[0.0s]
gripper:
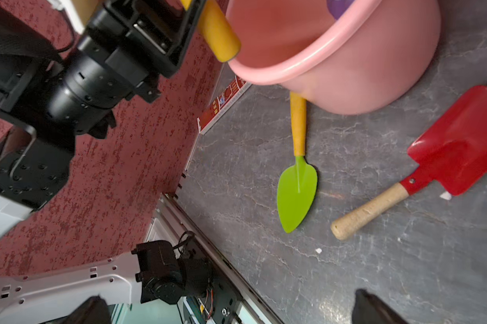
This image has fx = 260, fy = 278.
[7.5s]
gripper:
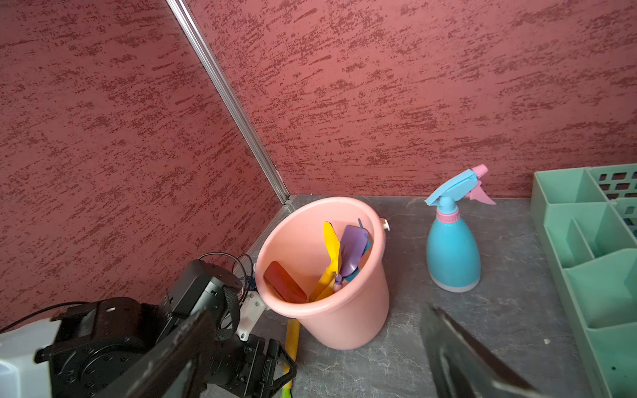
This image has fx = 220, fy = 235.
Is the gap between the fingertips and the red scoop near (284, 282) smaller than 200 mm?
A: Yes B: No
B
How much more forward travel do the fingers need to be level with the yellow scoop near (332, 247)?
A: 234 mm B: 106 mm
A
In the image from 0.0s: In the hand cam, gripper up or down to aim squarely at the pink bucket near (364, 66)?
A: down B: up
B
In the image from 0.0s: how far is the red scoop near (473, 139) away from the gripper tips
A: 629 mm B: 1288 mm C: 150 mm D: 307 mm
D
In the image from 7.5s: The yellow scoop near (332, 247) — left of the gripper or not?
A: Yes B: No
B
